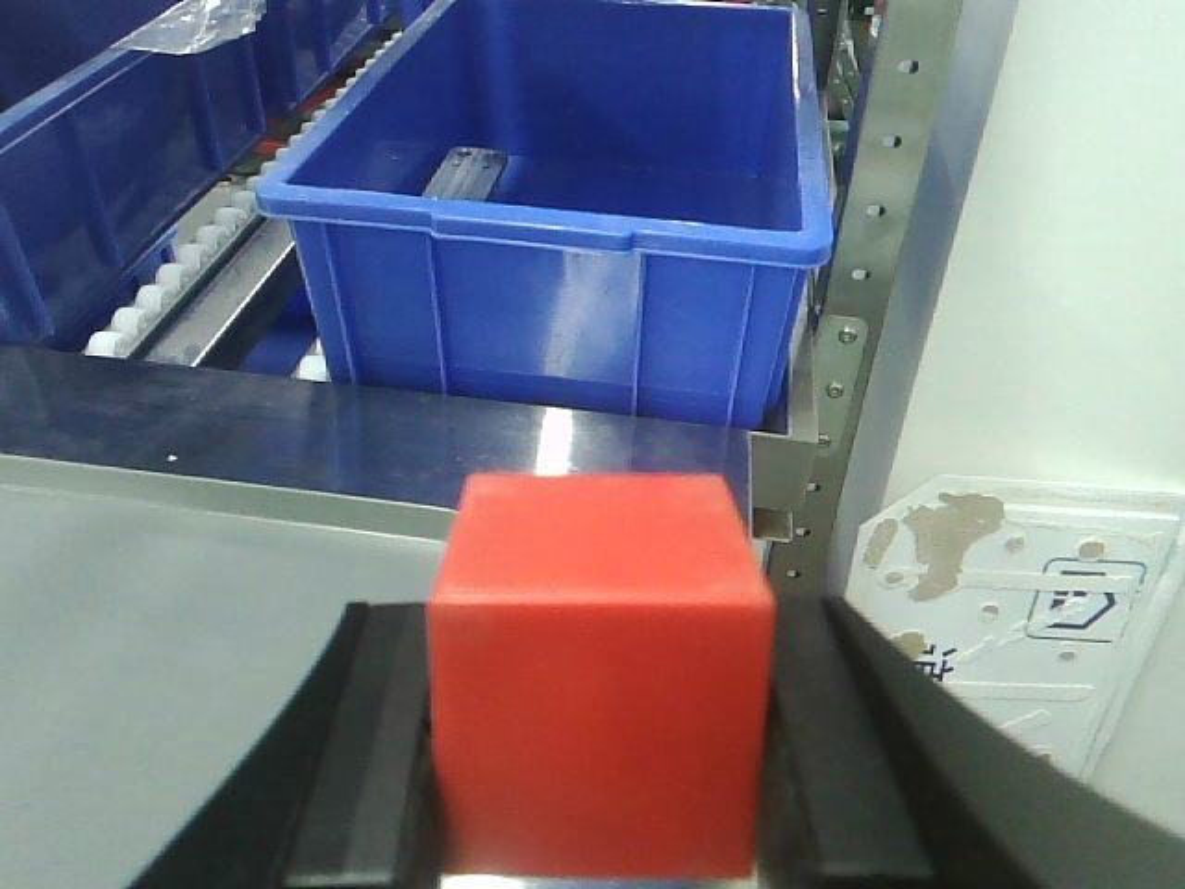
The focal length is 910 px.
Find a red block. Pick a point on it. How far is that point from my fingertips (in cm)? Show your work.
Where the fingertips would meet: at (593, 643), depth ≈ 12.0 cm
Red block: at (602, 602), depth ≈ 8.4 cm
Ahead = object depth − fingertip depth = 8.4 − 12.0 = -3.6 cm
Right of the fingertips ≈ 0.1 cm
Down from the fingertips ≈ -1.3 cm
Straight-line distance = √(ahead² + right² + down²) = √((-3.6)² + 0.1² + (-1.3)²) = 3.8 cm
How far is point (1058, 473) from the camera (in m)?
0.839
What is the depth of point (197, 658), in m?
0.417
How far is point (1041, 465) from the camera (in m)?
0.837
